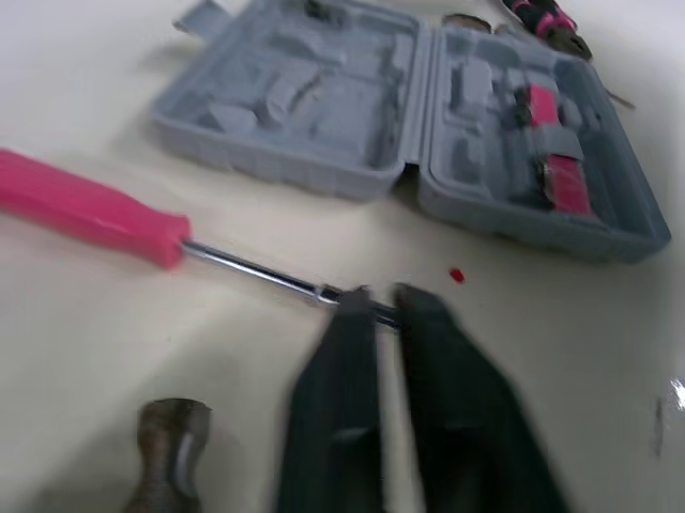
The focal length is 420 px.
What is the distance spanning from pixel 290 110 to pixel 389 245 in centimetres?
10.6

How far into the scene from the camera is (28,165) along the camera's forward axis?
6.87 inches

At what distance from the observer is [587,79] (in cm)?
29.1

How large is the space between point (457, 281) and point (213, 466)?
0.370ft

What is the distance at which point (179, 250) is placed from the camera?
0.166 metres

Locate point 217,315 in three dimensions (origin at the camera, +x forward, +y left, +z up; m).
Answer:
(0.153, 0.046, -0.021)

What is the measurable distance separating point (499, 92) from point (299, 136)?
0.153 metres

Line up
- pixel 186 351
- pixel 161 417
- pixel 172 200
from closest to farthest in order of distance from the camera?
pixel 161 417 → pixel 186 351 → pixel 172 200

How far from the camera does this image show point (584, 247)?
0.638 feet

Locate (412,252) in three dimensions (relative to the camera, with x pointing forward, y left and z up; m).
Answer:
(0.184, -0.029, 0.002)

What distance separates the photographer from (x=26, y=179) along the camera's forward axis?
17.0 centimetres

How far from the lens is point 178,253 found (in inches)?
6.52

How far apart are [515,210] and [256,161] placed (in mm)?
122

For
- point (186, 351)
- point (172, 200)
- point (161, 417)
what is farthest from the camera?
point (172, 200)

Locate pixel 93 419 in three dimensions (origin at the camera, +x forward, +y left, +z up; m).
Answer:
(0.124, 0.075, -0.048)

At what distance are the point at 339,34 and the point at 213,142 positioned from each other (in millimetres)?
174

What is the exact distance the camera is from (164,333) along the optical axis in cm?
14.5

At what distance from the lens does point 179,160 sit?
20.6 centimetres

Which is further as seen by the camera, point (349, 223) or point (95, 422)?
point (349, 223)

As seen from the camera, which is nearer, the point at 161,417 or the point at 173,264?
the point at 161,417

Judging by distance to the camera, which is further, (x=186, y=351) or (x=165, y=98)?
(x=165, y=98)

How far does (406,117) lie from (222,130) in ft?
0.324

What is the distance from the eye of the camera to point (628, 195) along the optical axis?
0.704 feet
